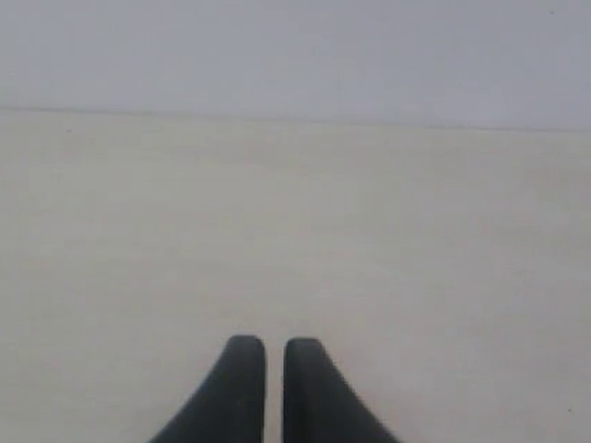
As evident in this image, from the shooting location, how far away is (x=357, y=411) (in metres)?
0.091

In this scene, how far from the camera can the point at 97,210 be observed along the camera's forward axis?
0.522 meters

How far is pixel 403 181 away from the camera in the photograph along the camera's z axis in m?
0.577

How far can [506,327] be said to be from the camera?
1.374 ft

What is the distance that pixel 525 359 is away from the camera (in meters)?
0.394

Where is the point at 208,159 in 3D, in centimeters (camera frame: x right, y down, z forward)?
(-7.6, -5.5, 60.4)

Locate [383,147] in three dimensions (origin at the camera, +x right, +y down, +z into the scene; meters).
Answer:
(0.081, -0.067, 0.632)

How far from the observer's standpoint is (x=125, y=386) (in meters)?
0.368

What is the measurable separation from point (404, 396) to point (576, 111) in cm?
40.3

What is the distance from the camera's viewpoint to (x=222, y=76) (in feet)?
2.133

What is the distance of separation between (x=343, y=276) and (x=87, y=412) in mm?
185

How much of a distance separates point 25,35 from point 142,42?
0.352 feet

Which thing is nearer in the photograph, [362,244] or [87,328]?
[87,328]

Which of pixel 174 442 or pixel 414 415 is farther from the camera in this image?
pixel 414 415

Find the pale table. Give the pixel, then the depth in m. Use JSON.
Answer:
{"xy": [470, 244], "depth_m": 0.496}

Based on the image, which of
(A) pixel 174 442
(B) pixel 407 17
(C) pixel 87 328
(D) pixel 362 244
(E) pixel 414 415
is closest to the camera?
(A) pixel 174 442

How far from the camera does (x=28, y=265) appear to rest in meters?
0.460

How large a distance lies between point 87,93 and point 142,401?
39.6 centimetres
